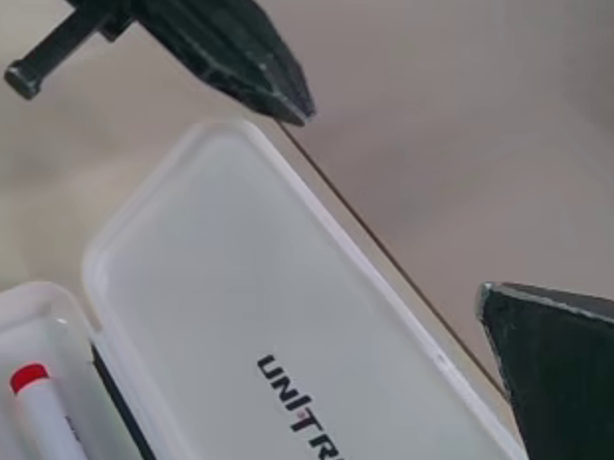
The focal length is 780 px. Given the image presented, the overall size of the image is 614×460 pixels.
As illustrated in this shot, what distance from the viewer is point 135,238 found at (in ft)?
0.889

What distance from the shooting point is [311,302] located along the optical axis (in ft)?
0.777

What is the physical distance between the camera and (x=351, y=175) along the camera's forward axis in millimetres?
363

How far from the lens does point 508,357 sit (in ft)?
0.330

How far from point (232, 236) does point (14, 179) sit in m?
0.119

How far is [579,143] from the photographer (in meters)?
0.409

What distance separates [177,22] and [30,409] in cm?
14.0

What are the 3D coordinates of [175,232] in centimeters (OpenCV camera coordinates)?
(-4.5, 0.1, 26.4)

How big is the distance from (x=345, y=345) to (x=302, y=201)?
45mm

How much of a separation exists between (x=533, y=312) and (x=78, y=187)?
0.258 meters

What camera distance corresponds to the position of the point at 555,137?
1.340 feet

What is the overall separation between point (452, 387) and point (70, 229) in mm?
168

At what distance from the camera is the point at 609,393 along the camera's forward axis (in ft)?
0.268

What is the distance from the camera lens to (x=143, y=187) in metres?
0.270

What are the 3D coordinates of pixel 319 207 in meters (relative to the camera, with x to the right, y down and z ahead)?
(0.003, -0.007, 0.240)

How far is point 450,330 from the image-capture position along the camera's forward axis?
12.55 inches

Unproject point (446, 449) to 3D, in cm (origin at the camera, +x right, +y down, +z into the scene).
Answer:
(3.5, 5.6, 21.0)
